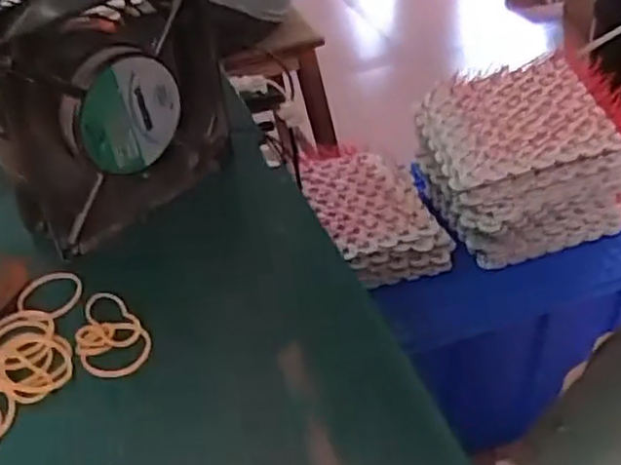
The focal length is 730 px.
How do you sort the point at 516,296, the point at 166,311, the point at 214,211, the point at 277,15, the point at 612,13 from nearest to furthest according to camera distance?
the point at 166,311
the point at 214,211
the point at 516,296
the point at 277,15
the point at 612,13

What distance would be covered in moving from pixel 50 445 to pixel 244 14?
3.277 feet

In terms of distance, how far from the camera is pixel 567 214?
1.06 metres

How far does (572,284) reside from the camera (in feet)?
3.38

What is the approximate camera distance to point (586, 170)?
98.5cm

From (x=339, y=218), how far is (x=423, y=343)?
21.6 centimetres

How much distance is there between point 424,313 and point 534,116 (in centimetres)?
32.2

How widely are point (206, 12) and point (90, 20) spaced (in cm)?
79.8

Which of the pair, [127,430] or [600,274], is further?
[600,274]

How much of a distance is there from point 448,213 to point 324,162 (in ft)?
0.68

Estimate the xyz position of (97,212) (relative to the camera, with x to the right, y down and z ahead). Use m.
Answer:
(-0.114, -0.011, 0.383)

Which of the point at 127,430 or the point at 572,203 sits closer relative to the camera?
the point at 127,430

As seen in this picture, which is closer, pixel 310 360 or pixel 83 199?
pixel 310 360

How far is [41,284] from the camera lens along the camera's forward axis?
35.6 centimetres

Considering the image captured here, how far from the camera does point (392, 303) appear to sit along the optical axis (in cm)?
100.1

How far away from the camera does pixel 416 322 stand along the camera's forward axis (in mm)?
977

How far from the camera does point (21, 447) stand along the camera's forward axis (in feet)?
0.92

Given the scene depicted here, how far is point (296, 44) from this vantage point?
1222mm

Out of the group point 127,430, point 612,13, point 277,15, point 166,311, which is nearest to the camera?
point 127,430

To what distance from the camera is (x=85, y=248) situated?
1.220 feet

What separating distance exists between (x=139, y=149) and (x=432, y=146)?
0.75 meters

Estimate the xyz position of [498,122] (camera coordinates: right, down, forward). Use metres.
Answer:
(0.266, -0.156, 1.058)

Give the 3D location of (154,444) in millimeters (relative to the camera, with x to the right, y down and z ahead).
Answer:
(-62, 84, 283)
